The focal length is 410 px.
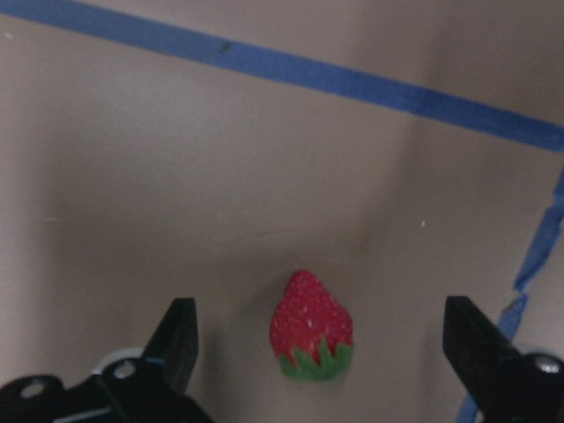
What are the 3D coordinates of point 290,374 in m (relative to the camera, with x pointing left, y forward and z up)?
(0.000, 0.151, -0.061)

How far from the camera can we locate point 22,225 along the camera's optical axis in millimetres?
156

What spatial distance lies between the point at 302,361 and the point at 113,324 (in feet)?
0.264

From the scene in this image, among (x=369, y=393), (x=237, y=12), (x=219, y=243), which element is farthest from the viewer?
(x=369, y=393)

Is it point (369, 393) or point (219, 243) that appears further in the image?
point (369, 393)

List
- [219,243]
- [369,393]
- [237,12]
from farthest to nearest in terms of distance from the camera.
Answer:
[369,393] > [219,243] > [237,12]

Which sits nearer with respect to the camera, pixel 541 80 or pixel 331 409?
pixel 541 80

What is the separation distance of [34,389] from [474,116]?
0.514 feet

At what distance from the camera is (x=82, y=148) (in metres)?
0.149

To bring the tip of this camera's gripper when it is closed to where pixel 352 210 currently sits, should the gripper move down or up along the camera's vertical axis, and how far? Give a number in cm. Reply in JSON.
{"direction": "up", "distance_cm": 3.8}

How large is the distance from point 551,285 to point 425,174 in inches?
2.93

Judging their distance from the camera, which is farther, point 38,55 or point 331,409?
point 331,409

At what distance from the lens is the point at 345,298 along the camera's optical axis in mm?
169

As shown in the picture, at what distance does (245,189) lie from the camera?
0.509 ft

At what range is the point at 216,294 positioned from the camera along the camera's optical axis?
167 mm

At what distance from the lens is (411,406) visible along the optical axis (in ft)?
0.606

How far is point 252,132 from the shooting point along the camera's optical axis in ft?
0.491

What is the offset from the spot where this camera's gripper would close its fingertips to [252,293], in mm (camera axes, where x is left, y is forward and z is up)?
(26, 8, 5)

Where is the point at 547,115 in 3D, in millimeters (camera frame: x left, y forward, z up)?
(-95, 151, 35)

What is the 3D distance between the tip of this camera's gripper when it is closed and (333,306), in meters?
0.008

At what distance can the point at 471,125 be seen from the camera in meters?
0.151

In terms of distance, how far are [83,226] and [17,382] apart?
7.4 cm

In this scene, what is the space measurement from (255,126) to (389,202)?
0.192 feet

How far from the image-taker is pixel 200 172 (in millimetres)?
153

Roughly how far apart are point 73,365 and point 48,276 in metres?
0.041

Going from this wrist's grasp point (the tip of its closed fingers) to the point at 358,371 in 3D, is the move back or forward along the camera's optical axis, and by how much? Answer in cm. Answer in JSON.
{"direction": "forward", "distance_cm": 1.9}

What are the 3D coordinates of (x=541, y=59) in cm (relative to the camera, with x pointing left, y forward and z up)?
(-9.0, 14.6, 5.3)
